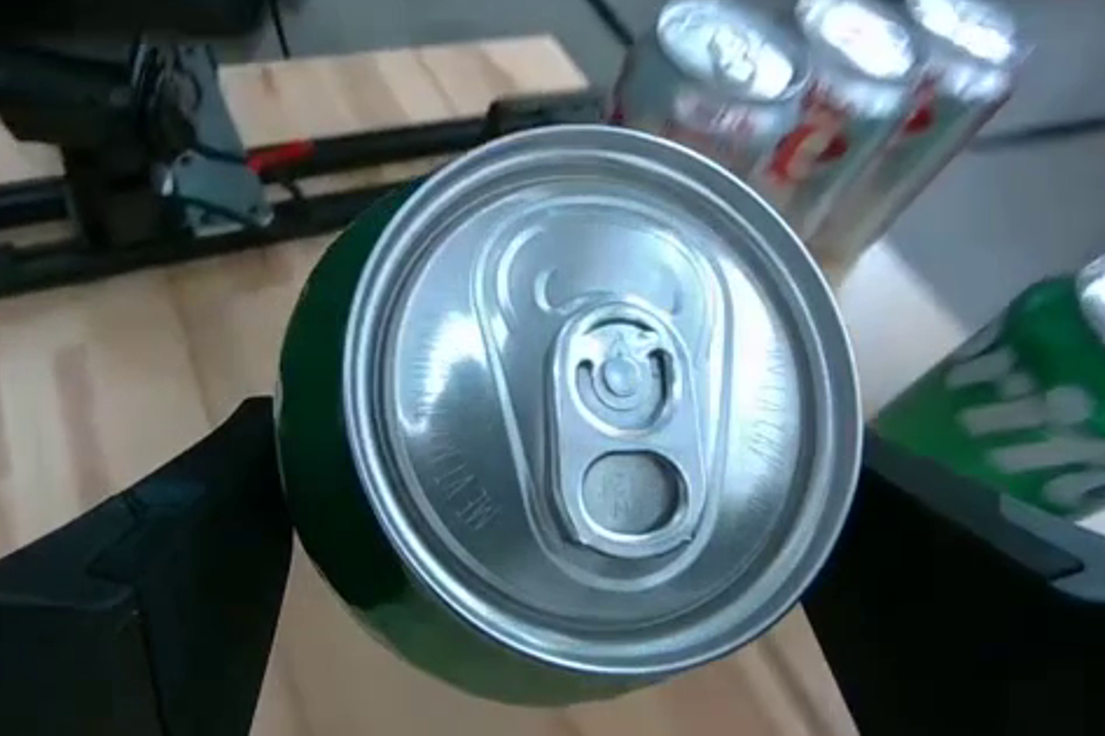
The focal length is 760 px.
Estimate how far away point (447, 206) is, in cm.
7.3
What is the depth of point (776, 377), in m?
0.078
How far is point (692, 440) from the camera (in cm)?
7.2
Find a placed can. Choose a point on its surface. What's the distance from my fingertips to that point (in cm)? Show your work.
Where the fingertips would meet: at (554, 436), depth ≈ 10.9 cm
Placed can: at (711, 82), depth ≈ 24.5 cm
Ahead = object depth - fingertip depth = 24.5 - 10.9 = 13.6 cm
Right of the fingertips ≈ 6.4 cm
Down from the fingertips ≈ -9.1 cm
Distance = √(ahead² + right² + down²) = √(13.6² + 6.4² + (-9.1)²) = 17.6 cm
